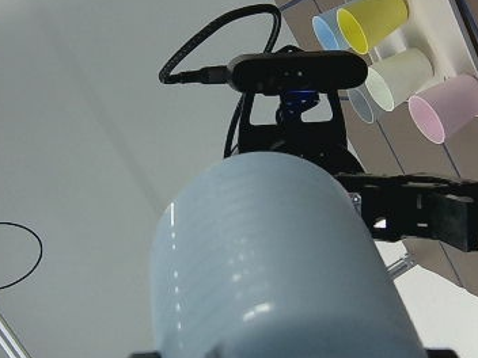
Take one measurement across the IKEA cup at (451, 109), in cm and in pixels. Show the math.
Physical size ≈ 6.4 cm
Edge pixels: (439, 85), (460, 128)
Size in pixels = √((460 - 439)² + (128 - 85)²) = 48 px
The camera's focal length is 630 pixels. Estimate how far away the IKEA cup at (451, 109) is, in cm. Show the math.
Distance = focal length · physical size / size in pixels = 630 · 6.4 / 48 = 84.0 cm
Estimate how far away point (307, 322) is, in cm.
12.0
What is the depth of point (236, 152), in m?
0.466
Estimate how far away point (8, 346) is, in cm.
134.0
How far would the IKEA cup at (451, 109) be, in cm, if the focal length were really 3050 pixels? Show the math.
Distance = focal length · physical size / size in pixels = 3050 · 6.4 / 48 = 406.7 cm
